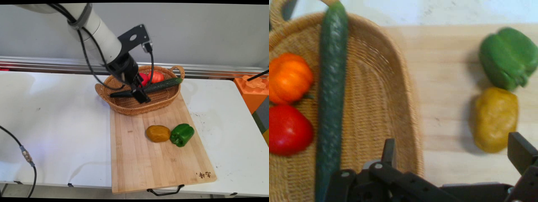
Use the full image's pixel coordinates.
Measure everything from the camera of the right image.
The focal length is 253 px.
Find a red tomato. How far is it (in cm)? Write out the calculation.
Position in the image: (287, 130)
Edges: (291, 106), (291, 154)
Apparent size = 154 - 106 = 48 px
Physical size ≈ 6.9 cm
Distance = focal length · physical size / apparent size = 253 · 6.9 / 48 = 36.4 cm
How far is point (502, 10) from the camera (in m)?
0.427
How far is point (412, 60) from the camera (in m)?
0.418
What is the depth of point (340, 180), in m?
0.117
